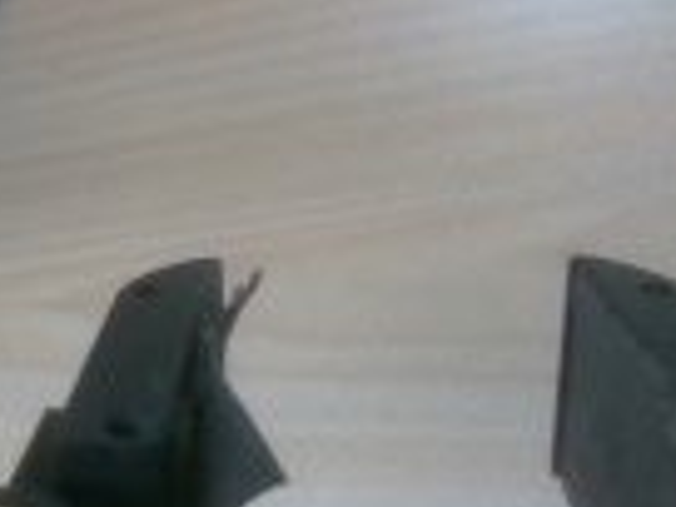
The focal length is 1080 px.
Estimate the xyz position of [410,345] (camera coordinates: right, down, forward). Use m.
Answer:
(0.011, 0.014, 0.168)

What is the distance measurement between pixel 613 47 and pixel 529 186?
0.100ft

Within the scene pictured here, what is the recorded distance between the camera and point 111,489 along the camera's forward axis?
7.2 centimetres

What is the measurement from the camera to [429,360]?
16.5cm

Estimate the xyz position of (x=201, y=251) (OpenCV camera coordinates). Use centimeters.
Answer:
(-2.5, 0.0, 19.7)

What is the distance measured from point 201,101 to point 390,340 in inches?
3.01

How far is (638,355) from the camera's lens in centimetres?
8.4

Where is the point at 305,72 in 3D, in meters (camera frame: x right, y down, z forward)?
(-0.007, -0.036, 0.213)

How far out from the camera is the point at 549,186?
0.577 feet

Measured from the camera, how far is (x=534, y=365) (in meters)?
0.158

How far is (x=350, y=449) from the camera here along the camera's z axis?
162mm

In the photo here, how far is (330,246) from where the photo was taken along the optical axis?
18.6 centimetres

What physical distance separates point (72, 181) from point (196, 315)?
0.140 meters

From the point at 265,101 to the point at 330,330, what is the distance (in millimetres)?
58

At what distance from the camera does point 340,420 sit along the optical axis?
0.165m

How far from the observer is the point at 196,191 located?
206 millimetres
